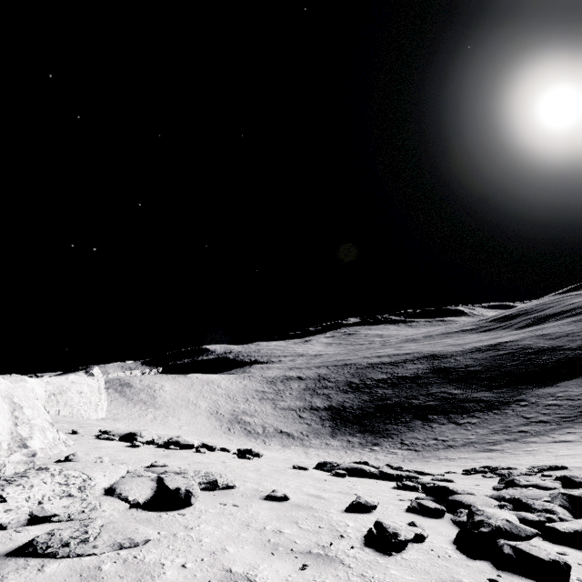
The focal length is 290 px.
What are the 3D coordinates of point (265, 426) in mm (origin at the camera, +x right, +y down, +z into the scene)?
(-5013, 26118, 56281)

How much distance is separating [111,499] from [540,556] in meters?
5.32

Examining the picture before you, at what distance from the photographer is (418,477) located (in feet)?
37.4

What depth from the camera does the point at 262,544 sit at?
3.40m

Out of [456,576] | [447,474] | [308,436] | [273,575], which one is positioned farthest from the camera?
[308,436]

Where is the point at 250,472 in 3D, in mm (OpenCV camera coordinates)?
(-1214, 5440, 8727)

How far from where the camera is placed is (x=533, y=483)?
846 centimetres

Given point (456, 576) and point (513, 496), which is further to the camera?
point (513, 496)

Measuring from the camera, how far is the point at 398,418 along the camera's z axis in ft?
170

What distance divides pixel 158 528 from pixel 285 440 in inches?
2052

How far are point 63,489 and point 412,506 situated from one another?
564cm

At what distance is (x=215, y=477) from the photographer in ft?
19.5

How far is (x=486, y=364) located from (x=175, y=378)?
7761cm

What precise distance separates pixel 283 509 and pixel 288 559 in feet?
6.67

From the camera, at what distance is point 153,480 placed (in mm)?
4965

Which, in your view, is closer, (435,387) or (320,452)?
(320,452)

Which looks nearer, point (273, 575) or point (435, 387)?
point (273, 575)

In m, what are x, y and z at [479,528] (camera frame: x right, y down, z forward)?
(2.42, 3.05, 3.73)

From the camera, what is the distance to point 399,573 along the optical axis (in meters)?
2.91

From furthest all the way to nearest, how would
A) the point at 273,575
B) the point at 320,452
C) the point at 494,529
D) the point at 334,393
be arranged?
the point at 334,393
the point at 320,452
the point at 494,529
the point at 273,575

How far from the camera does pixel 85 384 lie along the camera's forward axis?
136 feet

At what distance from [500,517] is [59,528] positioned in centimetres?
524

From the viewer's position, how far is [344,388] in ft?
249
